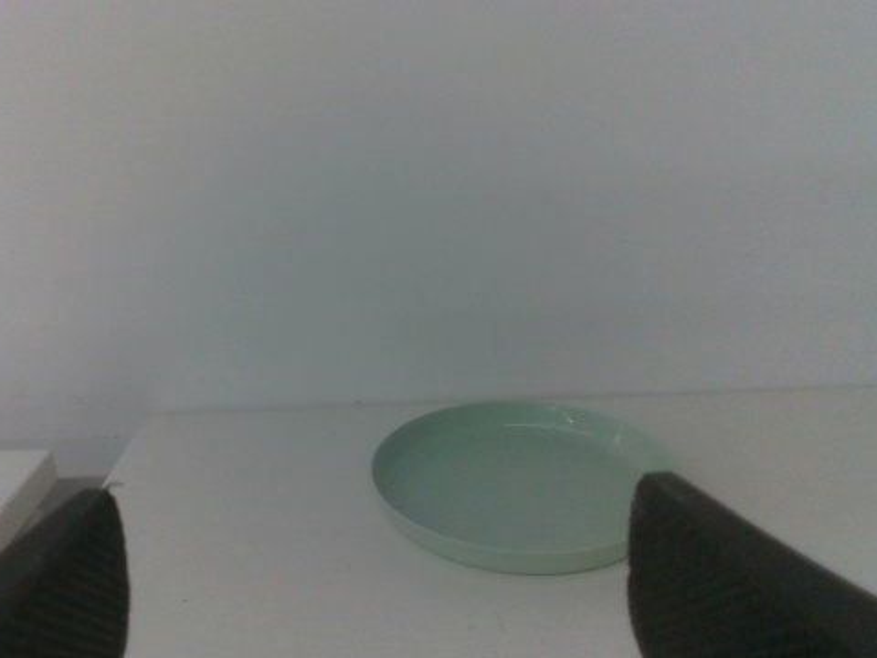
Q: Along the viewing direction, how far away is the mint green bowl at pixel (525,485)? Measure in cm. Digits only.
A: 51.7
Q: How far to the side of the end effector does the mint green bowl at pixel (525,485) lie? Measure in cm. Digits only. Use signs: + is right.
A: 10.5
